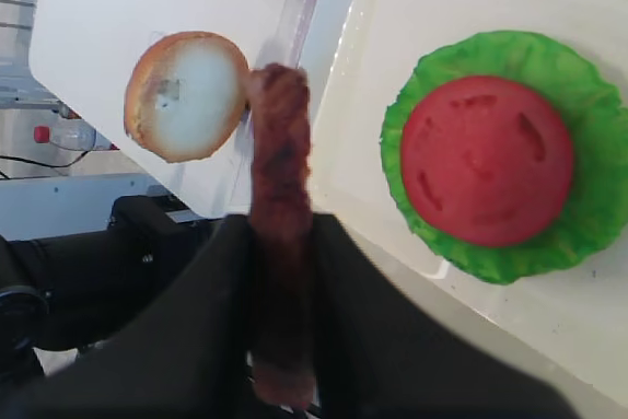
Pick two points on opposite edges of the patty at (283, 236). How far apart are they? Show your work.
Real size ≈ 1.1 cm
Endpoints: (254, 237), (308, 236)
Apparent size = √((308 - 254)² + (237 - 236)²) = 54 px
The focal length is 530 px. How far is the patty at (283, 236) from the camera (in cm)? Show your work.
Distance = focal length × real size / apparent size = 530 × 1.1 / 54 = 10.8 cm
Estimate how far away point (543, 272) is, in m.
0.241
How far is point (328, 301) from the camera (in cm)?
8.8
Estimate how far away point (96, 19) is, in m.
0.585
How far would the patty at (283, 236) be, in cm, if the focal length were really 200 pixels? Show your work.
Distance = focal length × real size / apparent size = 200 × 1.1 / 54 = 4.1 cm
